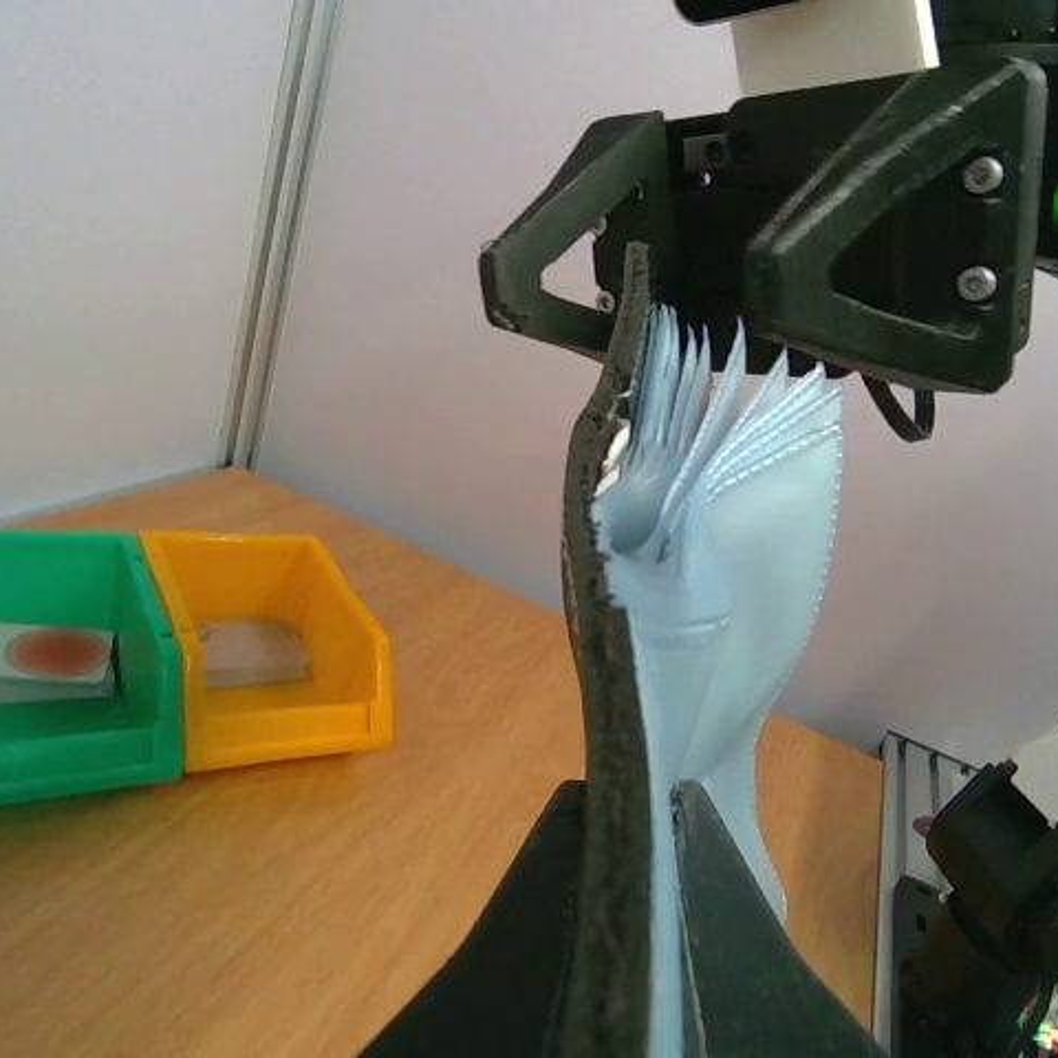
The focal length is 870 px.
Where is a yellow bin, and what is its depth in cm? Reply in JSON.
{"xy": [212, 578], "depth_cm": 59.5}
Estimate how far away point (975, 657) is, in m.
0.748
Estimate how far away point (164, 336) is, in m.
0.780
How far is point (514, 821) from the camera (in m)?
0.542
